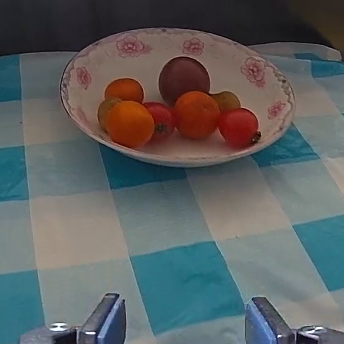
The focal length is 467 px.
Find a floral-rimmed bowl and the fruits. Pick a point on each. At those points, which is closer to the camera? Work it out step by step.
Floral-rimmed bowl: at (262, 70), depth ≈ 37.8 cm
Fruits: at (180, 111), depth ≈ 32.1 cm
Compare the depths: 32.1 < 37.8
Closer to the camera: fruits
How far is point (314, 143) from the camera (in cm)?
36.4
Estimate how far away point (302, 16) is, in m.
0.445
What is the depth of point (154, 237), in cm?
28.4
